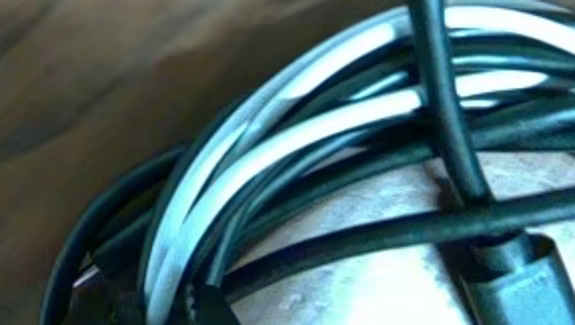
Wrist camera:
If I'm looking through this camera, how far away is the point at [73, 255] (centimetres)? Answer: I'd say 10.4 cm.
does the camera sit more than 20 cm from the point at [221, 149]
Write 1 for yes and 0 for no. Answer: 0
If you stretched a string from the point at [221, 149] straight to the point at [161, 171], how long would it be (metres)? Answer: About 0.017 m.
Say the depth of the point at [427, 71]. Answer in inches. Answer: The camera is 3.7 in from the point at [427, 71].
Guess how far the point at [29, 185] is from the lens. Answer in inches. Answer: Maybe 4.2 in.
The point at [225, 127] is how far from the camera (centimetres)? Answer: About 9.4 cm from the camera.
